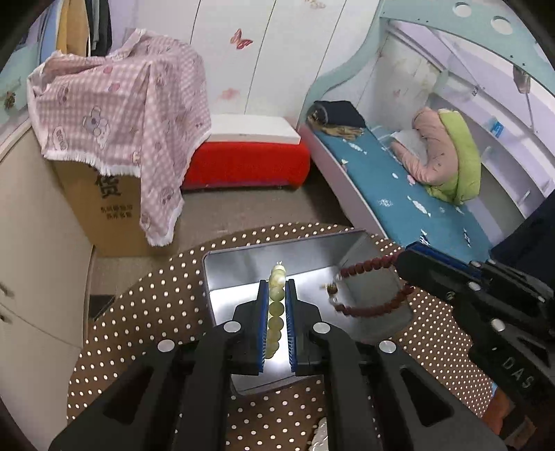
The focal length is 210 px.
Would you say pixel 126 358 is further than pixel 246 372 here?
Yes

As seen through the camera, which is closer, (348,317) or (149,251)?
(348,317)

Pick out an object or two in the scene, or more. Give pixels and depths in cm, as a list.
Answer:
- pink checked cloth [121, 101]: 34.6 cm
- red bench [246, 167]: 115.5 cm
- bed [399, 187]: 102.6 cm
- cardboard box [101, 208]: 61.8 cm

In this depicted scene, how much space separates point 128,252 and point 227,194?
2.214 ft

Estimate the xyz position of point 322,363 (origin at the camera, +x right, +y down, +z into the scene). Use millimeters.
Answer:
(15, 47, 66)

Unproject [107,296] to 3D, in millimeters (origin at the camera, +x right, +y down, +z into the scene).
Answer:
(-780, 292, 716)

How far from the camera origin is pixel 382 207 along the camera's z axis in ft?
2.801

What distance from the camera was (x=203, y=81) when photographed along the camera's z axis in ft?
2.806

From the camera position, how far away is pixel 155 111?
41.2 cm

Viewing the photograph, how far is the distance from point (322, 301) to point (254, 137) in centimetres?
105.8

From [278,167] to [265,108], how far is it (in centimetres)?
44.0

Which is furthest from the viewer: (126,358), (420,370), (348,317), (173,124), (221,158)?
(221,158)

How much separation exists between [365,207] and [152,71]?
0.918m

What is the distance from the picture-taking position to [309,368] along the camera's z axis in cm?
6.6

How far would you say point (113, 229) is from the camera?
717 mm

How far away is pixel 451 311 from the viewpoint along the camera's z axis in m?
0.232

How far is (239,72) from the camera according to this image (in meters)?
0.995

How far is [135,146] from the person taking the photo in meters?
0.447
